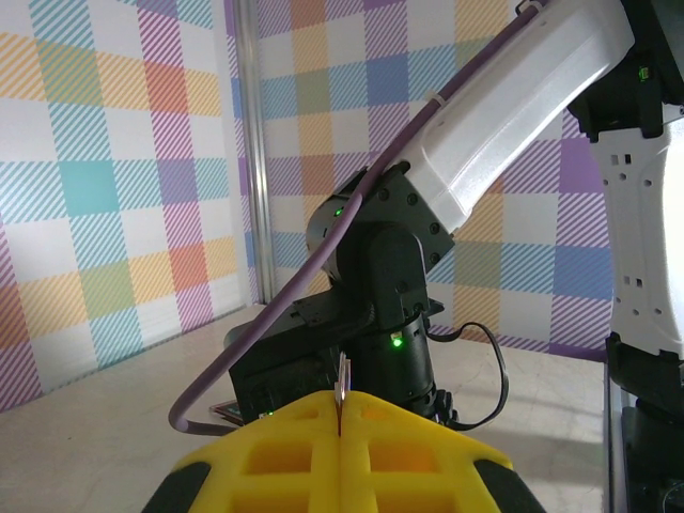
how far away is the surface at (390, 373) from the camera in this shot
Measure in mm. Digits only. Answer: 245
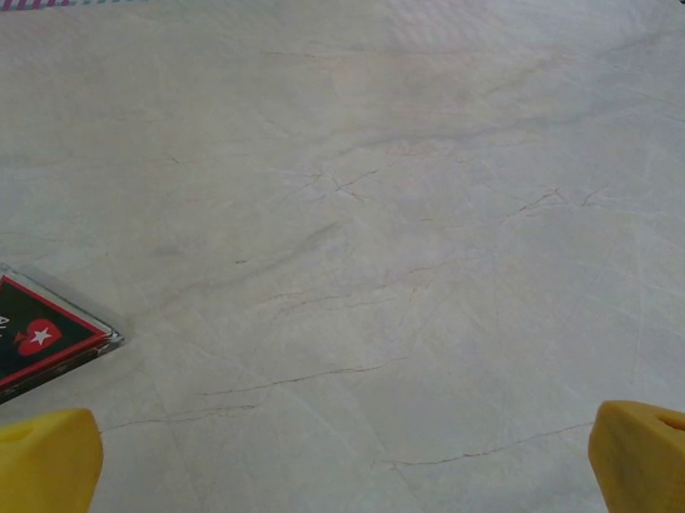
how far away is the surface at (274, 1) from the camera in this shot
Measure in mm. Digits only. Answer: 362
